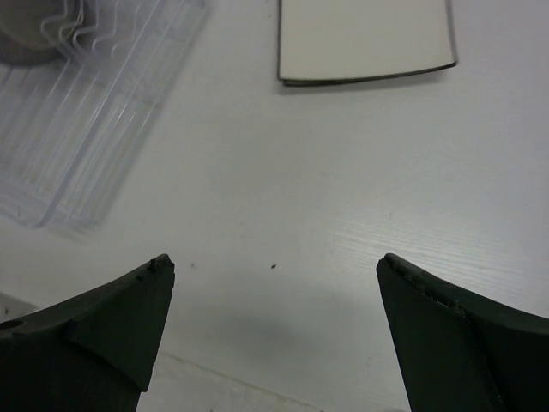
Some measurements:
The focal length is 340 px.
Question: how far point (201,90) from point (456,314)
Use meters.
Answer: approximately 0.472 meters

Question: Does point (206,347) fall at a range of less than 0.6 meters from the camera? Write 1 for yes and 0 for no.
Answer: 1

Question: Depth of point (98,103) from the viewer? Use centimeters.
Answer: approximately 51.2 centimeters

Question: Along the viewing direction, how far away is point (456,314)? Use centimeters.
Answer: approximately 8.3 centimeters

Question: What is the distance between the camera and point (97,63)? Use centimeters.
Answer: approximately 52.7 centimeters

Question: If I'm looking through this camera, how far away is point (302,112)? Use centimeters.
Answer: approximately 44.9 centimeters

